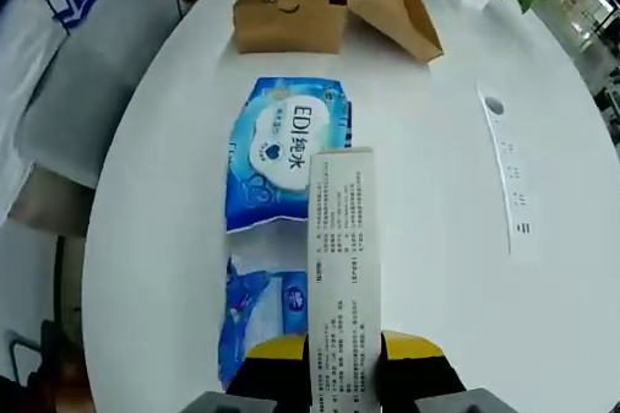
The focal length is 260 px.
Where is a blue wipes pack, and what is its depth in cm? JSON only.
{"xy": [279, 169], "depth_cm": 23.1}
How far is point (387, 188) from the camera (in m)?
0.287
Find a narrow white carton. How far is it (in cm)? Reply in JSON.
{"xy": [343, 286], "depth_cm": 9.2}
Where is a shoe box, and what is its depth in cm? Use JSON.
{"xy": [320, 4], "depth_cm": 24.3}
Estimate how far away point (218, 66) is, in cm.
30.6
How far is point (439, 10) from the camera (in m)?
0.432
